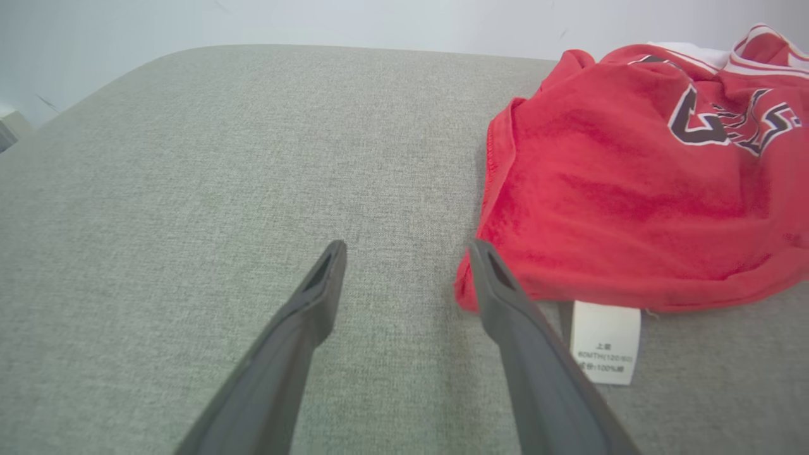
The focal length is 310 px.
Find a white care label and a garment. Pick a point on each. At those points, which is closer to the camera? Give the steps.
White care label: pixel (605, 332), depth ≈ 13.0 cm
Garment: pixel (644, 212), depth ≈ 15.7 cm
Depths: 13.0 < 15.7
Answer: white care label
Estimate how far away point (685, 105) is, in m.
0.188
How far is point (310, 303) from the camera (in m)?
0.080
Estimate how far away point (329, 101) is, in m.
0.243
